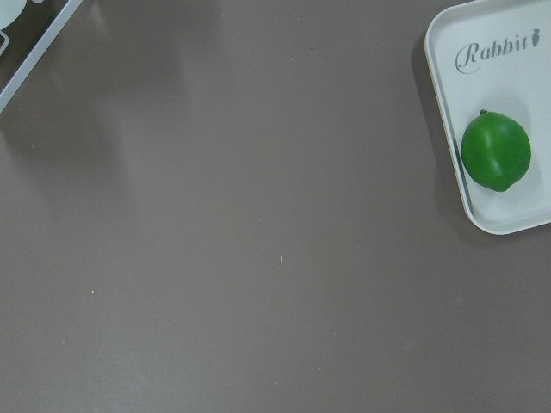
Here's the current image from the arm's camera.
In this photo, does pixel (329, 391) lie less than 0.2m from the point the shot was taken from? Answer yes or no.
No.
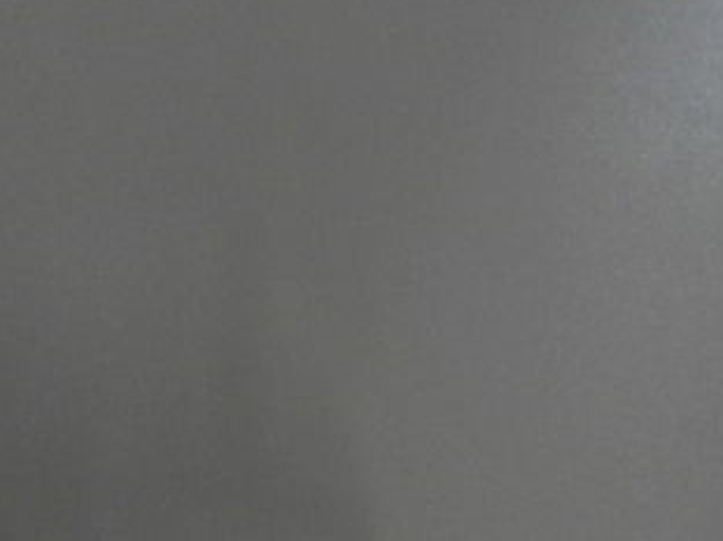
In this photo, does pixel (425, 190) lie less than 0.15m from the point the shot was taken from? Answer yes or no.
No.
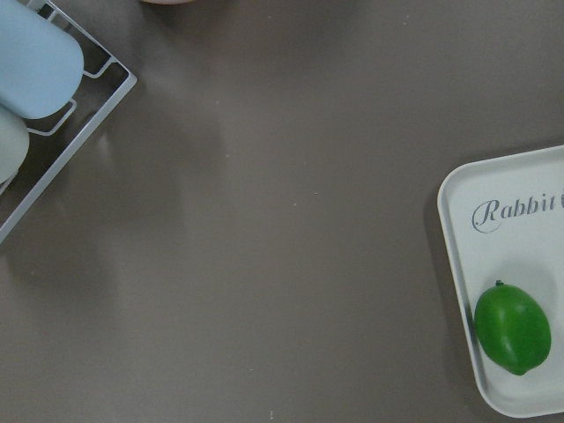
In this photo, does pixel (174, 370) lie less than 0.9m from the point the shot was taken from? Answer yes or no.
Yes.
